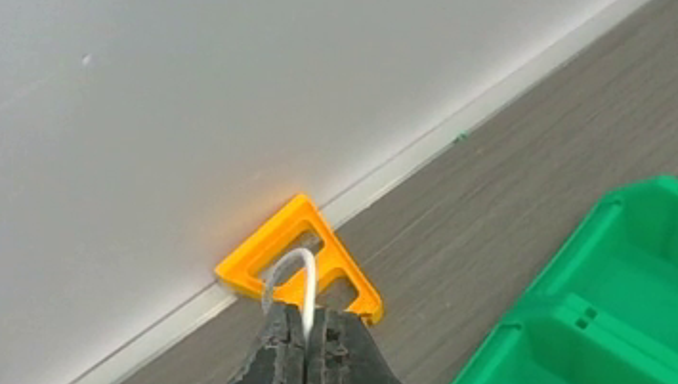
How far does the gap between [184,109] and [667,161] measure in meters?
0.375

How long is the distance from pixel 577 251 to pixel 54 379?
1.304 ft

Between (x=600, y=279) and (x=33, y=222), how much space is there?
0.392 meters

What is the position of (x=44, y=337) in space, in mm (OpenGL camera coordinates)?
(-213, -105, -591)

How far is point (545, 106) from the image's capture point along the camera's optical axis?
707mm

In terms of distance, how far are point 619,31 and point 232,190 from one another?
0.380m

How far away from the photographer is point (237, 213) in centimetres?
64.0

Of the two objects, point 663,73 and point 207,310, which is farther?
point 663,73

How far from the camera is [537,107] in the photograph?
707 mm

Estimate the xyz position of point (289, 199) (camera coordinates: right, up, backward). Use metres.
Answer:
(-0.040, -0.007, -0.665)

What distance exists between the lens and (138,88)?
20.41 inches

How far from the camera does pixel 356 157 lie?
686mm

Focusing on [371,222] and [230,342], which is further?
[371,222]

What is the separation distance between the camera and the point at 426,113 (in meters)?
0.708

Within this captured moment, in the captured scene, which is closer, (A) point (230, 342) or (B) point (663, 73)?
(A) point (230, 342)

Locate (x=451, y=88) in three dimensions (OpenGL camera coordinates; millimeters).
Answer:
(96, 87, -708)

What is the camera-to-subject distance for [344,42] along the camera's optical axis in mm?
603

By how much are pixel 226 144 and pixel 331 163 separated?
11.1 centimetres

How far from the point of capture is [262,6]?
21.27 inches

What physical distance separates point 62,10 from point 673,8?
542mm

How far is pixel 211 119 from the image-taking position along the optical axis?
56.9 centimetres
